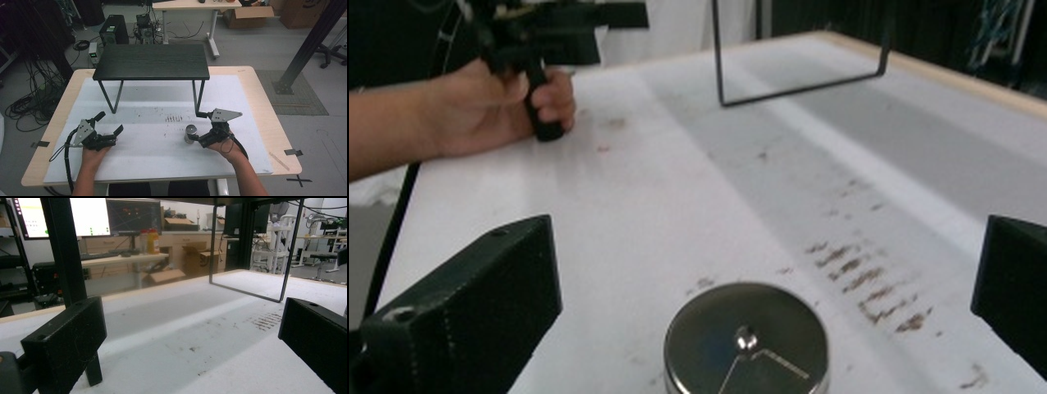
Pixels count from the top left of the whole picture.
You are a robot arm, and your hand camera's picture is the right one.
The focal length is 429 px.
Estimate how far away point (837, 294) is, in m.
0.22
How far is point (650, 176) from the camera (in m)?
0.33
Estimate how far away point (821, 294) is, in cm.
21.9
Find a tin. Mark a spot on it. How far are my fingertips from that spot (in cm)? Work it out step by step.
Where the fingertips would meet: at (759, 228), depth ≈ 11.2 cm
Tin: at (747, 361), depth ≈ 9.9 cm
Ahead = object depth − fingertip depth = 9.9 − 11.2 = -1.3 cm
Right of the fingertips ≈ -0.4 cm
Down from the fingertips ≈ 3.0 cm
Distance = √(ahead² + right² + down²) = √((-1.3)² + (-0.4)² + 3.0²) = 3.3 cm
